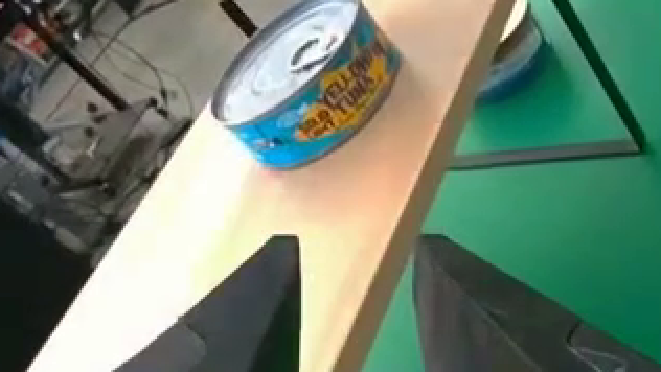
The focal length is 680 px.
1. Estimate the distance between the camera and the point at x=78, y=272. [millimeters]
2671
2. Could you estimate how far the point at x=237, y=145 is from the camera in millimeters?
354
3. I'd like the distance from the camera to the point at x=314, y=182. [millimeters]
286
4. Let me know how far beyond the point at x=388, y=343 the point at x=134, y=107 sits along the viewing direction. [millimeters]
3102
